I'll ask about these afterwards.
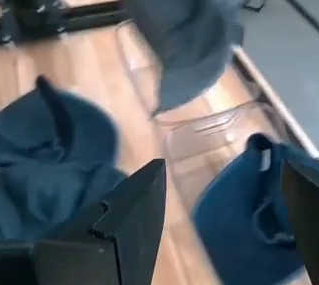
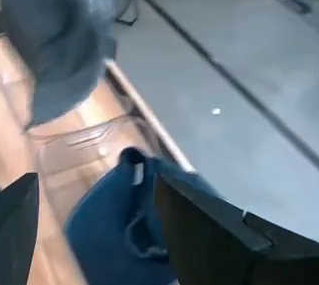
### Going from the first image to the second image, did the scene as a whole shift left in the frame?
yes

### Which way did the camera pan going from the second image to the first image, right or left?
left

